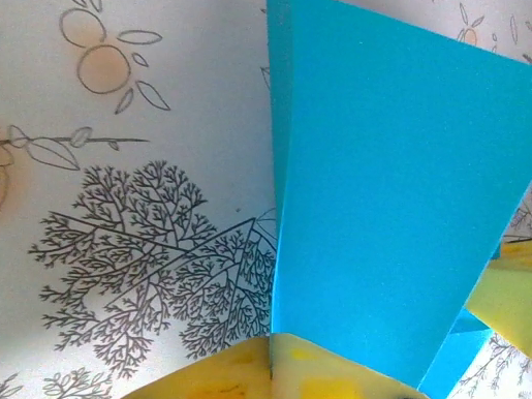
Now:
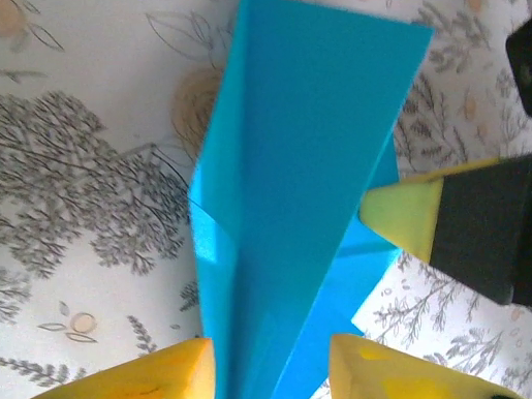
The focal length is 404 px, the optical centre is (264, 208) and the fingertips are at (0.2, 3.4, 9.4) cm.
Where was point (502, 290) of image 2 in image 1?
out of view
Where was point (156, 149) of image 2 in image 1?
[256, 223]
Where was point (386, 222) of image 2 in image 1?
[487, 306]
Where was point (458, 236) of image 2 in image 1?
out of view
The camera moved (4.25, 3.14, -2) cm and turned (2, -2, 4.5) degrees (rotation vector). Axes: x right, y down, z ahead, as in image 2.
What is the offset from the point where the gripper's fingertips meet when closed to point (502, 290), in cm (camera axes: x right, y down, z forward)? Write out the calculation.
Match in image 1: out of view, so can't triangulate
Estimated depth ≈ 15.2 cm
Right of the camera = (x − centre x) × depth ÷ focal length = (502 − 264) × 15.2 ÷ 404 = 9.0 cm
Down from the camera = (y − centre y) × depth ÷ focal length = (290 − 208) × 15.2 ÷ 404 = 3.1 cm
From the fingertips = (right, down, depth) − fingertips = (9.0, 3.1, 15.2) − (0.2, 3.4, 9.4) = (8.8, -0.3, 5.8) cm
Between the fingers? no
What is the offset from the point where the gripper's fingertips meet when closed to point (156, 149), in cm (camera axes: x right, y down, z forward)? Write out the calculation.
Match in image 1: (256, 223)
Lens distortion: small
With the camera's turn undone = (256, 223) rotated by (-2, 2, -4.5) degrees = (272, 237)
Shift in x = 272 − 156 = 116 px
Pixels from centre = 272 − 264 = 8 px
Depth = (focal length × move right − pixels from centre × move ahead) ÷ shift = (404 × 4.25 − 8 × (-2)) ÷ 116 = (1717 − (-16)) ÷ 116 = 1733 ÷ 116 = 14.9 cm
Right of the camera = (x − centre x) × depth ÷ focal length = (156 − 264) × 14.9 ÷ 404 = -4.0 cm
Down from the camera = (y − centre y) × depth ÷ focal length = (149 − 208) × 14.9 ÷ 404 = -2.2 cm
From the fingertips = (right, down, depth) − fingertips = (-4.0, -2.2, 14.9) − (0.2, 3.4, 9.4) = (-4.2, -5.6, 5.5) cm
Between the fingers? no
